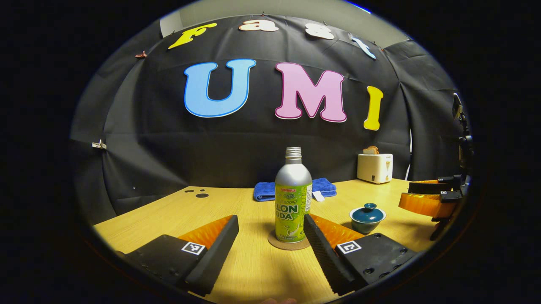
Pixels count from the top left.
Question: what depth is the teacup at (367, 216) at
(Unit: metres)
Answer: Maybe 0.174 m.

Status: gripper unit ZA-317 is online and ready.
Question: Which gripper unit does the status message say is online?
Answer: The status message says unit ZA-317 is online.

Question: How far into the scene is point (181, 212), counting from the camera (metres)?
Answer: That's 0.285 m.

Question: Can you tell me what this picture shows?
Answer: A fisheye view past two gripper jaws shows a bottle with a green label, a blue towel, a small white toaster and a teal lidded cup, with colorful cutout letters on a black curtain behind them.

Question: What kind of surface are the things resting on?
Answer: A light wooden tabletop

Question: Relative to the camera, is the wooden table at (169, 215) farther off than the folded blue towel at (266, 190)?
Answer: Nope

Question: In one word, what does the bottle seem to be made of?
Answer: Metal

Question: whether the round coaster at (289, 246) is farther from the viewer than the white toaster at (374, 167)
Answer: Nope

